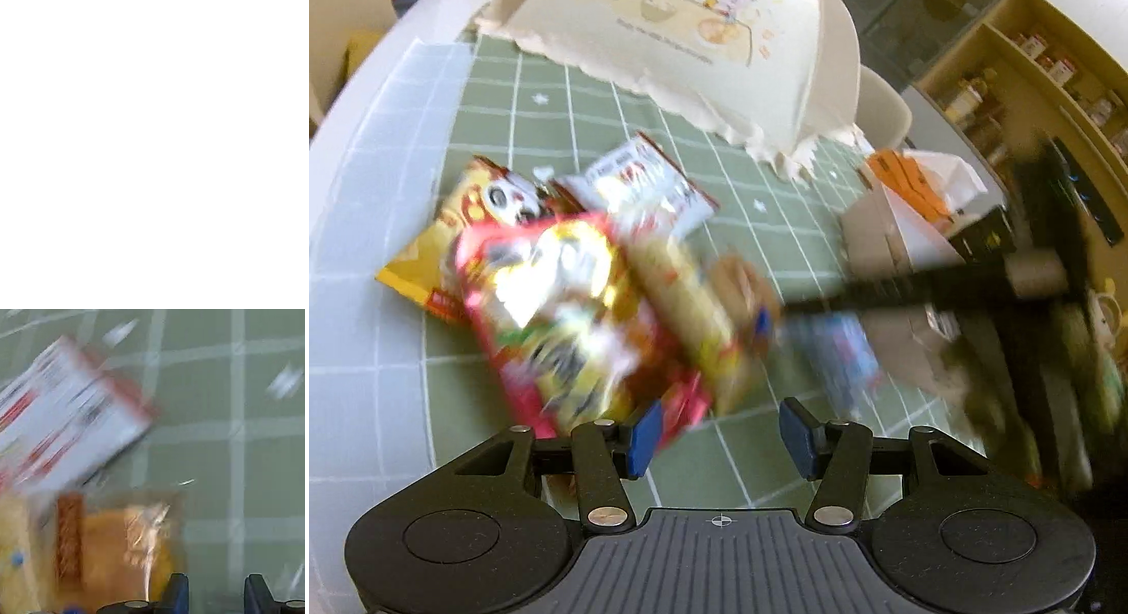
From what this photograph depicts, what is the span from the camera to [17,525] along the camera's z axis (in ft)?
0.65

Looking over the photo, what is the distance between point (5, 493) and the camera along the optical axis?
8.26 inches

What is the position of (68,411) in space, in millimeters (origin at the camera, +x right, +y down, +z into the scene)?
(-43, -26, 218)

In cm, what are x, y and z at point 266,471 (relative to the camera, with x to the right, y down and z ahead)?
(5.1, 0.4, 18.9)

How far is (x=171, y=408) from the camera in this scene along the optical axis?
0.22 m

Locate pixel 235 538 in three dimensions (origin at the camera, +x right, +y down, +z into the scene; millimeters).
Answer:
(35, 33, 182)

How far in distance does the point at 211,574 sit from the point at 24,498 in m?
0.10

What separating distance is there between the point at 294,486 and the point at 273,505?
1.3 centimetres

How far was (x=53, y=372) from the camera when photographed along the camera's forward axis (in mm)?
233

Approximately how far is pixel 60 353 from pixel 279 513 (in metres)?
0.15

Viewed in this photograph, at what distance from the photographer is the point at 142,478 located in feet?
0.69

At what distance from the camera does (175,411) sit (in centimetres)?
21.9

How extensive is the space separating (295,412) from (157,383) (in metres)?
0.08

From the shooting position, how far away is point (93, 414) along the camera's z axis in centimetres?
21.4

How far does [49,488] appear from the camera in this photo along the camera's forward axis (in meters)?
0.20

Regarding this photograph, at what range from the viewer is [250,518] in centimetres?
18.3

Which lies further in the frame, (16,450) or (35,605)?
(16,450)

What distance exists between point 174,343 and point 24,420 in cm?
9.4

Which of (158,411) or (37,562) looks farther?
(158,411)

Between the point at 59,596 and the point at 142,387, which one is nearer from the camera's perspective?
the point at 59,596

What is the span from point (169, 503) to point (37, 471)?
68mm
